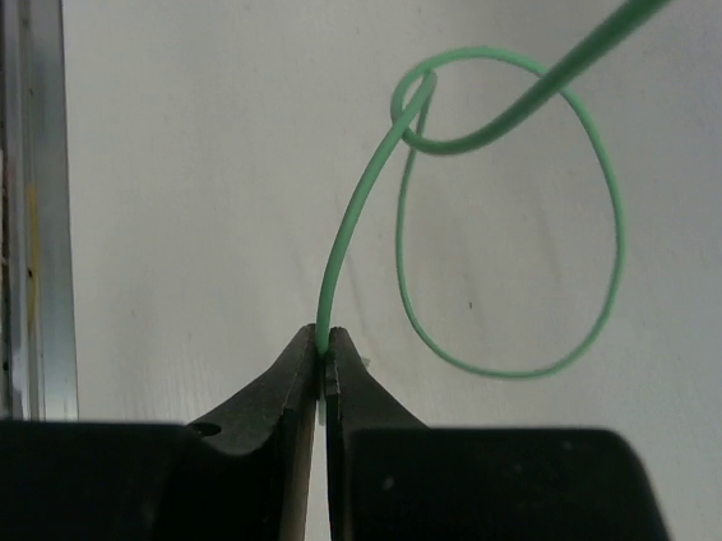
Estimate how far from the lens point (444, 282) is. (in millimeters) A rough figure will do.
Answer: About 332 millimetres.
What distance separates point (706, 513) from the camera? (in millimeters) A rough figure will do.
Answer: Its depth is about 310 millimetres.
Estimate depth: point (493, 197). (in millimeters) A rough figure will do.
Answer: 352 millimetres.
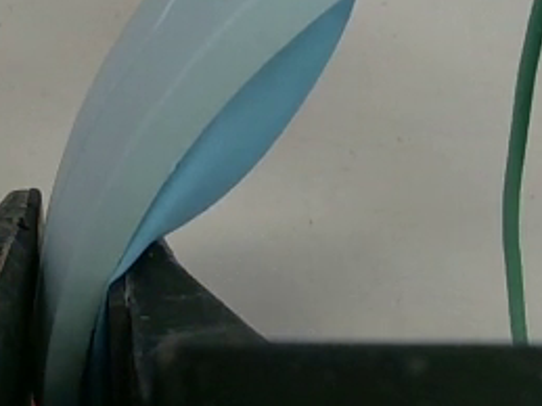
Estimate how far from the lens point (294, 287) is. (in millimeters) A rough figure will do.
Answer: About 373 millimetres.
What distance separates point (145, 99) from the camera? (in millimeters) A rough figure will do.
Answer: Its depth is about 95 millimetres.
Estimate depth: point (373, 26). (in millimeters) A rough figure will do.
Answer: 418 millimetres.
